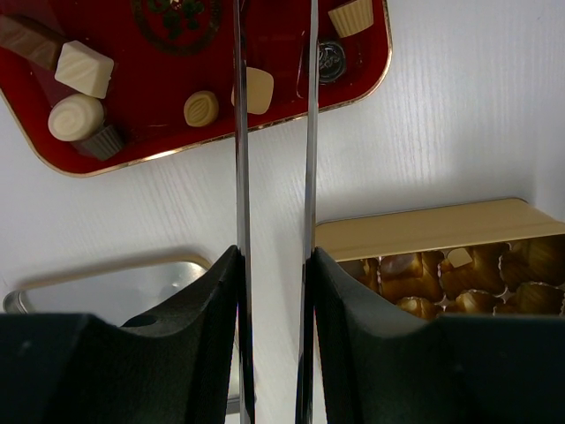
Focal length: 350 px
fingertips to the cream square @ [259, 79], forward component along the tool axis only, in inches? 4.8 inches
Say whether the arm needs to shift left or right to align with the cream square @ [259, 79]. Left
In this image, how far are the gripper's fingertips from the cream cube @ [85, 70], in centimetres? 17.0 centimetres
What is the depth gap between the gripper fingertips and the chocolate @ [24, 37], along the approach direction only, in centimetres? 12.9 centimetres
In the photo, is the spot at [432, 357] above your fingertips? No
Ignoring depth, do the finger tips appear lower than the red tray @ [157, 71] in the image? Yes
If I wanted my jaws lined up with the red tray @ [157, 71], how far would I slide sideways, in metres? Left by 0.078 metres
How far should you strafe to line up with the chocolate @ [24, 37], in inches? Left by 5.8 inches
